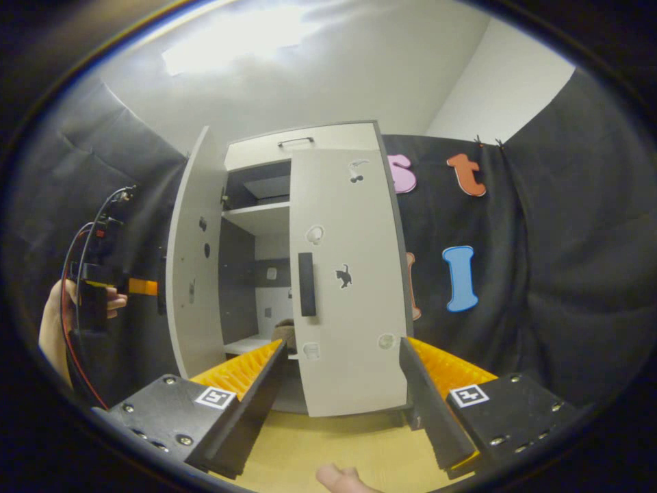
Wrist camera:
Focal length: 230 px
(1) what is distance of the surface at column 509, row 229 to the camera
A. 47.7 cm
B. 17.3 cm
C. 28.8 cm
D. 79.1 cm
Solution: D
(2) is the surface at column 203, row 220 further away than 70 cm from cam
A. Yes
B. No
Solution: B
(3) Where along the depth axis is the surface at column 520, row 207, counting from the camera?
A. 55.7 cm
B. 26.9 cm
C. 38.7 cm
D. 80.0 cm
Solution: D
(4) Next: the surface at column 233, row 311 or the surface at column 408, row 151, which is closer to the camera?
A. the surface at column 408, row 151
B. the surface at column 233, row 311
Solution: B
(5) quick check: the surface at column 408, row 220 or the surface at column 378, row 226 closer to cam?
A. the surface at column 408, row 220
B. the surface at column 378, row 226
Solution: B
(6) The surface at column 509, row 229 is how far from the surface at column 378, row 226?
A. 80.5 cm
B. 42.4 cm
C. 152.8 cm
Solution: A
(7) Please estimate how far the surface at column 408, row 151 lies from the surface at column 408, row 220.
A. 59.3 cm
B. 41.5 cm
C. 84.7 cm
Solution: B
